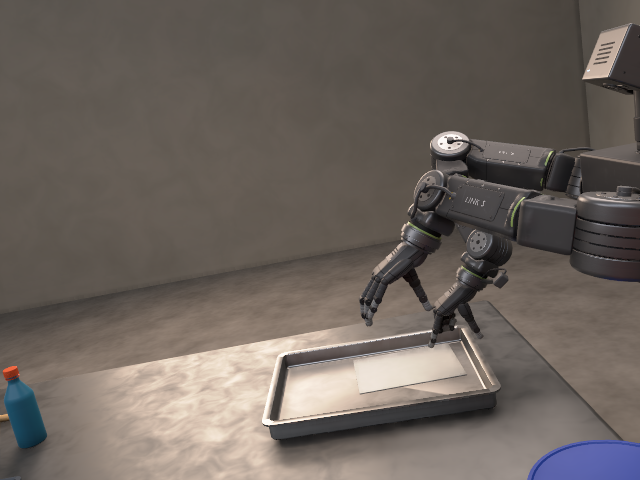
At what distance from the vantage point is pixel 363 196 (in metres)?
5.346

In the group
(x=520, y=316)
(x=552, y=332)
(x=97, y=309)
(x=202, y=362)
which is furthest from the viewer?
(x=97, y=309)

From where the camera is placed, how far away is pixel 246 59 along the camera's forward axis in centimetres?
506.0

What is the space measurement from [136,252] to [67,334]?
112.7 cm

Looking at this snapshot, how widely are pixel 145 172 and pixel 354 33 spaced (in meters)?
2.205

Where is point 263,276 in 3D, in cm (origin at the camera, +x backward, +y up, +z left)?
(-507.4, -31.6, 48.9)

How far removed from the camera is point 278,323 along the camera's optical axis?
152.05 inches

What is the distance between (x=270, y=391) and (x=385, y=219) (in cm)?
428.9

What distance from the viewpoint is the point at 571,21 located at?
5.065m

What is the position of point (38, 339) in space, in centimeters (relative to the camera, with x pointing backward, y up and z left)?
(-449.4, -76.2, 215.7)

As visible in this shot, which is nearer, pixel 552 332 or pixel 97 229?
pixel 552 332

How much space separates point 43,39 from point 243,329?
3144mm

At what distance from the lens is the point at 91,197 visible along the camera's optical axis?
5281mm

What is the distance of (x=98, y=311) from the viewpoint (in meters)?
4.955

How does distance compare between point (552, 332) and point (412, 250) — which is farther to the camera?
point (552, 332)

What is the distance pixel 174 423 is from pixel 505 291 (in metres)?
2.853

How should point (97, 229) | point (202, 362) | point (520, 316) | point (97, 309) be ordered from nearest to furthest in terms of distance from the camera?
point (202, 362)
point (520, 316)
point (97, 309)
point (97, 229)

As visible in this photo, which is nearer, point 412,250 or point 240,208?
point 412,250

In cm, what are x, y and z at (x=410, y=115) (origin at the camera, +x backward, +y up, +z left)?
(-520.0, 110.4, -80.2)

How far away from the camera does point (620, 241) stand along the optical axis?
62.4 cm

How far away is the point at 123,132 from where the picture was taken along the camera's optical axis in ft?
16.945

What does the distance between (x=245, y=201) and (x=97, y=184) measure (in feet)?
4.356

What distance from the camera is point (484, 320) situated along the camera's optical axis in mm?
1444
